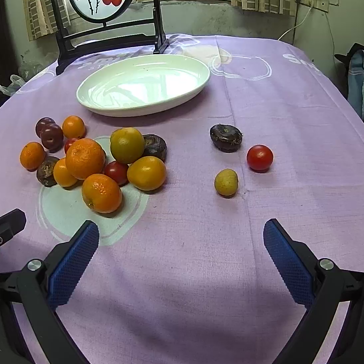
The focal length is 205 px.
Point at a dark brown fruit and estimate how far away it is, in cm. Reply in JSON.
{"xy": [226, 137], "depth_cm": 24.5}
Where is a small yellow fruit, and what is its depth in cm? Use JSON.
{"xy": [226, 182], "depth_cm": 19.9}
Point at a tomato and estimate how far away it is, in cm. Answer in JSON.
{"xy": [259, 157], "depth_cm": 21.6}
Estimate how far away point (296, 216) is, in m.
0.181
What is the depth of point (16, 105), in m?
0.407
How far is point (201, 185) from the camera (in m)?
0.221
